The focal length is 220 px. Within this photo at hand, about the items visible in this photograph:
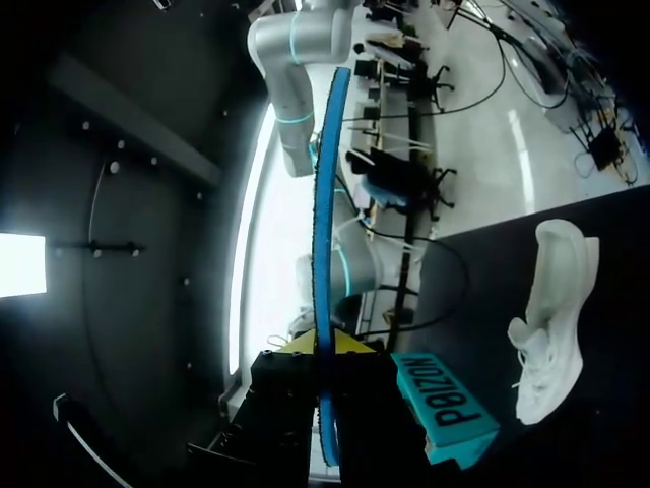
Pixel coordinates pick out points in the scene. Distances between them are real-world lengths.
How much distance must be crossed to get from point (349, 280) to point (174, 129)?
2892 mm

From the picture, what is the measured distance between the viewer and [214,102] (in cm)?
247.0

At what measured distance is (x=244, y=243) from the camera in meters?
2.805

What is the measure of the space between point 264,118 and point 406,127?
7.771ft

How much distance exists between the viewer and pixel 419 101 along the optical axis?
2742 millimetres

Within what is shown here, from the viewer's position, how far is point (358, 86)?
10.150ft

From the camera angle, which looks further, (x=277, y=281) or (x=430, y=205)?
(x=277, y=281)

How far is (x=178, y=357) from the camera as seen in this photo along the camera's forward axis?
2356 millimetres

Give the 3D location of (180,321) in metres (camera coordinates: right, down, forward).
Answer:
(-2.128, 1.057, 2.486)

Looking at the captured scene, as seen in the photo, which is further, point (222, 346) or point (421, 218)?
point (222, 346)

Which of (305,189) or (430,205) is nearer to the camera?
(430,205)

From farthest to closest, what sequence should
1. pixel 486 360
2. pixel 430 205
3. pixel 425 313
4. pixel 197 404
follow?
pixel 197 404 → pixel 430 205 → pixel 425 313 → pixel 486 360

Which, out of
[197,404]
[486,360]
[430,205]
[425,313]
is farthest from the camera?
[197,404]

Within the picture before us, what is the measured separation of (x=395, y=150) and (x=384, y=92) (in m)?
1.074

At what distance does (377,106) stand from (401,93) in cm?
94.1

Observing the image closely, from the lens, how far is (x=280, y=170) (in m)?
3.179

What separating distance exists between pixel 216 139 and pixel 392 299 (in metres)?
3.718

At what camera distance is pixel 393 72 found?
2.546 meters

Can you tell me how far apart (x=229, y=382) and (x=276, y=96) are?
3.975m

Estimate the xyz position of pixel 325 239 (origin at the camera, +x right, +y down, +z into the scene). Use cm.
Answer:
(0.0, -0.4, 8.6)

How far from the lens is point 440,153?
2.169 m

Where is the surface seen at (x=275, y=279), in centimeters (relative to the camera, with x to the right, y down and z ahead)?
(-75.1, 44.4, 315.1)

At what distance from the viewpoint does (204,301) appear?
9.693 ft
